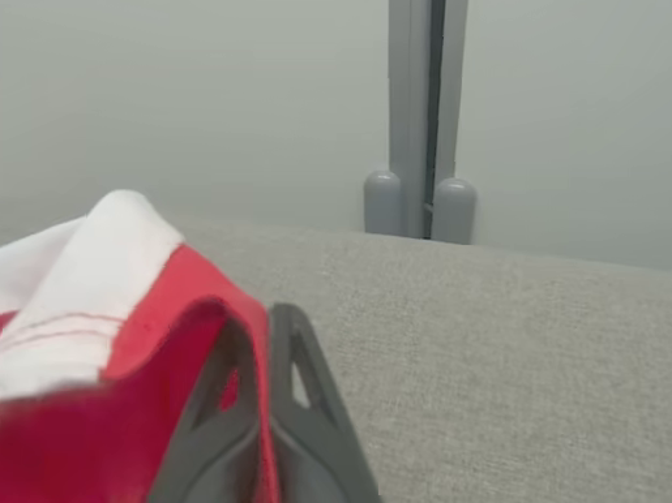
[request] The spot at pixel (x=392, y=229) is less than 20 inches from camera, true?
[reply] no
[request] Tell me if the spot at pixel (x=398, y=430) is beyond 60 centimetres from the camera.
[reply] no
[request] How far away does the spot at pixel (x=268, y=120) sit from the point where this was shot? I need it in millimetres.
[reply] approx. 681 millimetres
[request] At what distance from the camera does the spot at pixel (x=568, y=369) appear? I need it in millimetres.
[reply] approx. 263 millimetres
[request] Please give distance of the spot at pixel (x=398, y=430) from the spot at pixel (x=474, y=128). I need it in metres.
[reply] approx. 0.440 metres
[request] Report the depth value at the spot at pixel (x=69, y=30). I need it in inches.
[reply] approx. 27.0 inches
